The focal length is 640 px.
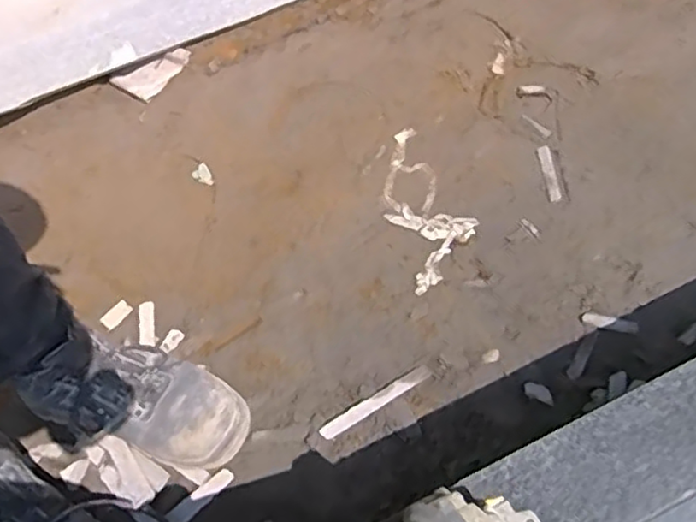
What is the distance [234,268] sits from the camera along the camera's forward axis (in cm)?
90.7

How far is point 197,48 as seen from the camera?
3.581 feet

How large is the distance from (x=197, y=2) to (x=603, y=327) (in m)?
0.82

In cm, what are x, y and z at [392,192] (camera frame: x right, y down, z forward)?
(6.5, -10.0, 94.6)

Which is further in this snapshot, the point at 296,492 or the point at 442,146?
the point at 442,146

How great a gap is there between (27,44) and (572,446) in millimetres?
997

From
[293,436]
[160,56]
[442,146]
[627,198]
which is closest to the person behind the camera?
[293,436]

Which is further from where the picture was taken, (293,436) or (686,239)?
(686,239)

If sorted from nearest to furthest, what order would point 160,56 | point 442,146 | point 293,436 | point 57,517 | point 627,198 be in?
point 57,517 < point 293,436 < point 627,198 < point 442,146 < point 160,56

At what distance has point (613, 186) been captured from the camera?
2.925 ft

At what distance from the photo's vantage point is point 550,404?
772mm

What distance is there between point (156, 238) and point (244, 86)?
11.63 inches

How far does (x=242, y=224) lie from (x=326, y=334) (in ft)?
0.71

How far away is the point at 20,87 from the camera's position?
1.04 metres

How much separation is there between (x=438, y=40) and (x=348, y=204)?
0.38 m

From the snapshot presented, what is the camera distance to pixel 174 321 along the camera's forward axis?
88.9cm

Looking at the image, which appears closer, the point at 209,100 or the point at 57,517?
the point at 57,517

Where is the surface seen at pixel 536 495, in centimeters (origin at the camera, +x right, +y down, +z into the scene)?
(15.4, 19.1, 52.5)

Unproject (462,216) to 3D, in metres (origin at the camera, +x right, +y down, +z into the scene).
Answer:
(0.162, -0.064, 0.917)

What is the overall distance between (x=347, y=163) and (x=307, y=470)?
45.6 cm

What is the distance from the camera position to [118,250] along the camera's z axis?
3.125 feet

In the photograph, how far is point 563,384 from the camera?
0.79m

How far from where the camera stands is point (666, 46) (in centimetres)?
105.2
